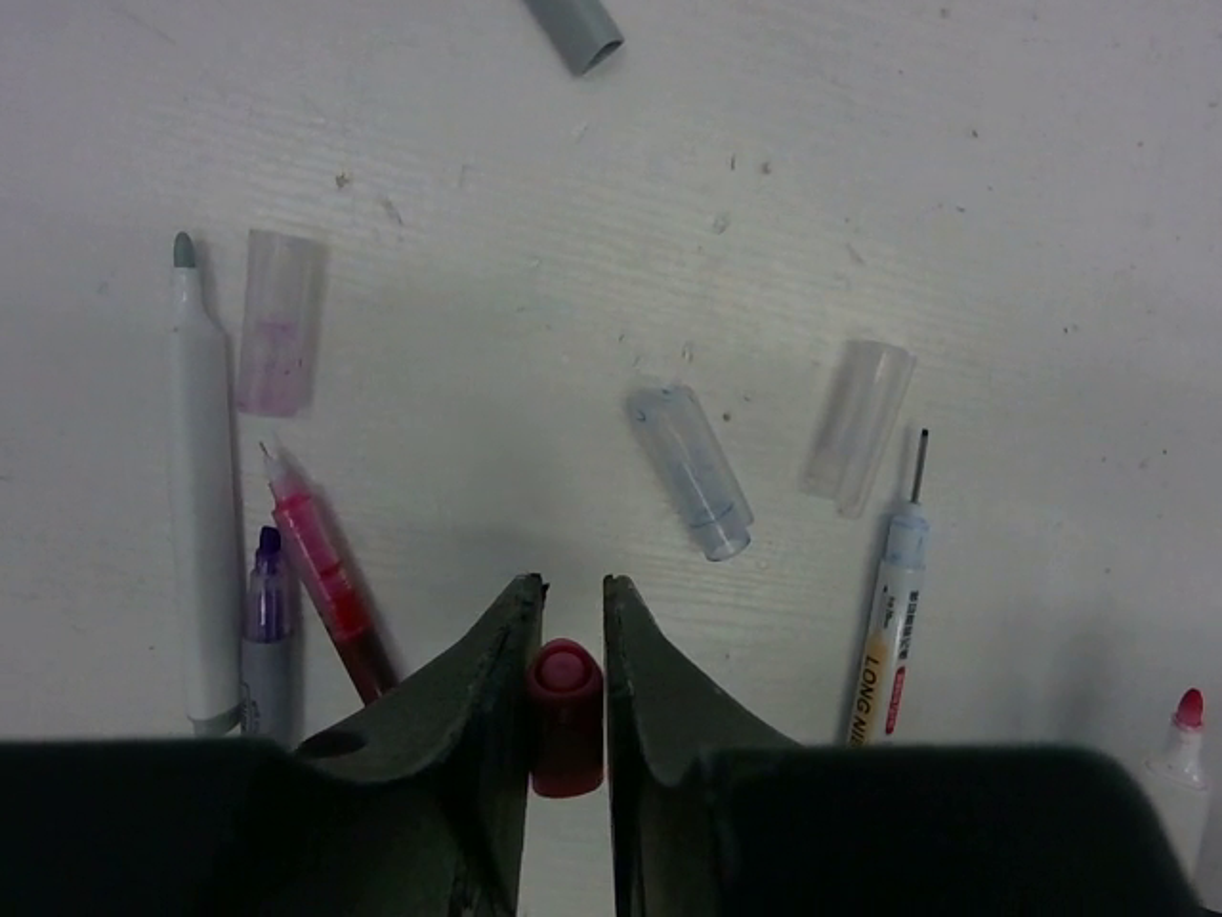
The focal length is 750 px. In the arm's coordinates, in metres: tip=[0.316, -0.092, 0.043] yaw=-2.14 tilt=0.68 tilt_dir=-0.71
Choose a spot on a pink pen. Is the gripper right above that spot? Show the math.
Pink pen: pixel (325, 574)
Where the gripper would land: (581, 587)
Error right in the picture: about -0.056 m
Error up in the picture: about -0.004 m
Picture right, in the arm's axes = (cos(yaw), sin(yaw)) = (cos(-2.14), sin(-2.14)) = (-0.539, -0.842)
Picture up, in the arm's axes = (-sin(yaw), cos(yaw)) = (0.842, -0.539)
Move = error right * picture right + error up * picture up = -0.056 * (-0.539, -0.842) + (-0.004) * (0.842, -0.539) = (0.027, 0.049) m
Target = tip + move = (0.316, -0.092) + (0.027, 0.049) = (0.343, -0.043) m
Distance to move = sqrt(0.027^2 + 0.049^2) = 0.056 m
Lined up (within 0.02 m)? 0.056 >= 0.02, so no
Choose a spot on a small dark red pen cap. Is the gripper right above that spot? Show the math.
Small dark red pen cap: pixel (568, 717)
Where the gripper would land: (581, 587)
Error right in the picture: about -0.005 m
Error up in the picture: about -0.007 m
Picture right, in the arm's axes = (cos(yaw), sin(yaw)) = (cos(-2.14), sin(-2.14)) = (-0.539, -0.842)
Picture up, in the arm's axes = (-sin(yaw), cos(yaw)) = (0.842, -0.539)
Move = error right * picture right + error up * picture up = -0.005 * (-0.539, -0.842) + (-0.007) * (0.842, -0.539) = (-0.003, 0.008) m
Target = tip + move = (0.316, -0.092) + (-0.003, 0.008) = (0.313, -0.084) m
Distance to move = sqrt((-0.003)^2 + 0.008^2) = 0.009 m
Lined up (within 0.02 m)? 0.009 < 0.02, so yes
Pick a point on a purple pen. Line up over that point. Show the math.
Purple pen: pixel (270, 612)
Where the gripper would land: (581, 587)
Error right in the picture: about -0.069 m
Error up in the picture: about -0.012 m
Picture right, in the arm's axes = (cos(yaw), sin(yaw)) = (cos(-2.14), sin(-2.14)) = (-0.539, -0.842)
Picture up, in the arm's axes = (-sin(yaw), cos(yaw)) = (0.842, -0.539)
Move = error right * picture right + error up * picture up = -0.069 * (-0.539, -0.842) + (-0.012) * (0.842, -0.539) = (0.027, 0.065) m
Target = tip + move = (0.316, -0.092) + (0.027, 0.065) = (0.343, -0.027) m
Distance to move = sqrt(0.027^2 + 0.065^2) = 0.070 m
Already lined up (within 0.02 m)? 0.070 >= 0.02, so no
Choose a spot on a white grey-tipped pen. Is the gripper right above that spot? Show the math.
White grey-tipped pen: pixel (197, 497)
Where the gripper would land: (581, 587)
Error right in the picture: about -0.082 m
Error up in the picture: about 0.014 m
Picture right, in the arm's axes = (cos(yaw), sin(yaw)) = (cos(-2.14), sin(-2.14)) = (-0.539, -0.842)
Picture up, in the arm's axes = (-sin(yaw), cos(yaw)) = (0.842, -0.539)
Move = error right * picture right + error up * picture up = -0.082 * (-0.539, -0.842) + 0.014 * (0.842, -0.539) = (0.056, 0.061) m
Target = tip + move = (0.316, -0.092) + (0.056, 0.061) = (0.372, -0.031) m
Distance to move = sqrt(0.056^2 + 0.061^2) = 0.083 m
Lined up (within 0.02 m)? 0.083 >= 0.02, so no
